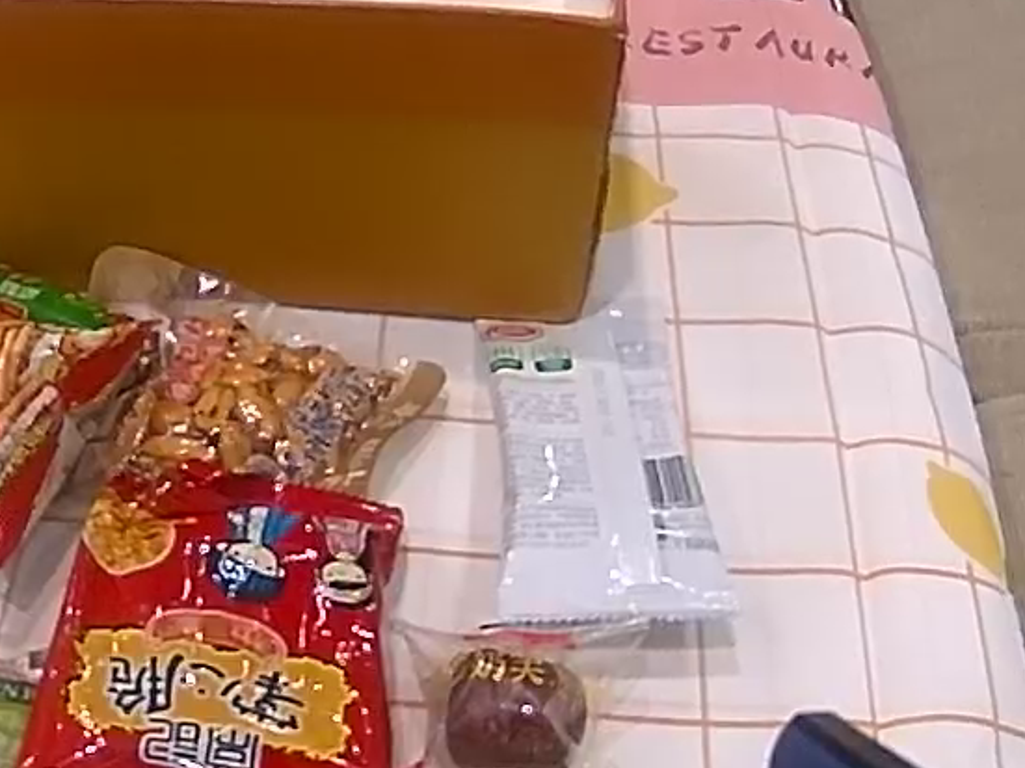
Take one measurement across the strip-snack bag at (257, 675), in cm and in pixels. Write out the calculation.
Physical size ≈ 7.8 cm
Opposite edges: (54, 636), (386, 700)
Apparent size = √((386 − 54)² + (700 − 636)²) = 338 px
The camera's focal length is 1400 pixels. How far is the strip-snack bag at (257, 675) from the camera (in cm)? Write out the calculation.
Depth = focal length × physical size ÷ apparent size = 1400 × 7.8 ÷ 338 = 32.3 cm
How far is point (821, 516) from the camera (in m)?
0.39
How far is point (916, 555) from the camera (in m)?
0.38
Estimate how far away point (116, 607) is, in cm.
32.1
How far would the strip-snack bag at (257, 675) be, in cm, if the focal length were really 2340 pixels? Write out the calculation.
Depth = focal length × physical size ÷ apparent size = 2340 × 7.8 ÷ 338 = 54.0 cm
